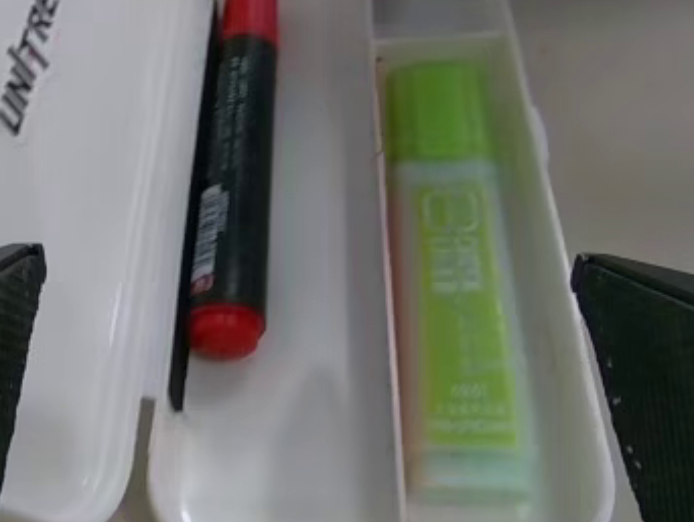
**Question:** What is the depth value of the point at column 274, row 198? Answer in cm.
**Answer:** 21.2 cm

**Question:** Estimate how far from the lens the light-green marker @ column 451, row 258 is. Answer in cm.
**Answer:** 18.9 cm

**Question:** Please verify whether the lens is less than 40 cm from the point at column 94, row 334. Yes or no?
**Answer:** Yes

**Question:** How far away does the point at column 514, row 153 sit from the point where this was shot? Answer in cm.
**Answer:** 20.9 cm

